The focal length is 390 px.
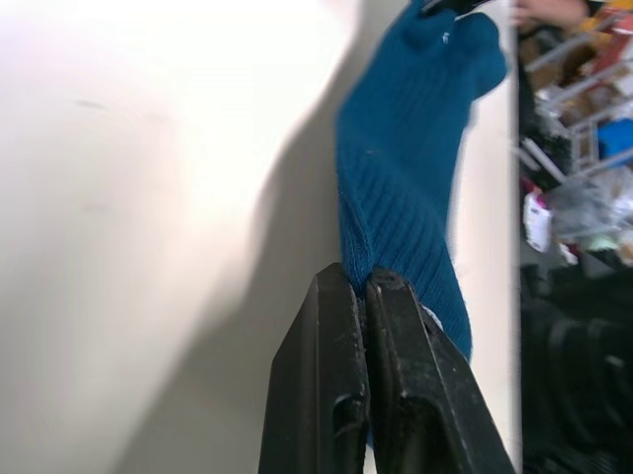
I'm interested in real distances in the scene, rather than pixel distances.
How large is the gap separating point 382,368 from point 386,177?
64 mm

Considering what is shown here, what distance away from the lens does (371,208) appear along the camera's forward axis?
0.10 m

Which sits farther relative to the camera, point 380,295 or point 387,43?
point 387,43

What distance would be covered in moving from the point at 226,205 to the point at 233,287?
0.080 feet

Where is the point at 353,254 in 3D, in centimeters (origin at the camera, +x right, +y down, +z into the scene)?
(0.9, 0.4, 8.9)

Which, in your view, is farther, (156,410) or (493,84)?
(493,84)

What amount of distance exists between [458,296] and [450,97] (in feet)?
0.31

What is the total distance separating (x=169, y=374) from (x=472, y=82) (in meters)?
0.17

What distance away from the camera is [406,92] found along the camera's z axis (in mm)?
161

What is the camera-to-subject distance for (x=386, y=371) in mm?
63

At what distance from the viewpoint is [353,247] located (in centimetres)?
9.0

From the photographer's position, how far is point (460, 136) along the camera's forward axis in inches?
6.39

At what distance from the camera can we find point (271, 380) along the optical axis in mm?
62

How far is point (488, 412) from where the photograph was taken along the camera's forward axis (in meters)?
0.06

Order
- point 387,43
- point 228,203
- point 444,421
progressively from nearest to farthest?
point 444,421, point 228,203, point 387,43

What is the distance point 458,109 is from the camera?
0.547 ft

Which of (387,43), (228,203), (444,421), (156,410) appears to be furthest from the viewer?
(387,43)

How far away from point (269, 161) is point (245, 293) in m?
0.05

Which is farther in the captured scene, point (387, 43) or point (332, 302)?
point (387, 43)

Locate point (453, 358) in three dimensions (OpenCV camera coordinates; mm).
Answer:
(23, 20, 64)

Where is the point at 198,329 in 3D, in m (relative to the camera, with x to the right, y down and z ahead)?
(-0.028, 0.022, 0.095)

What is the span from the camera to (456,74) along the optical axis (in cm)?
17.5
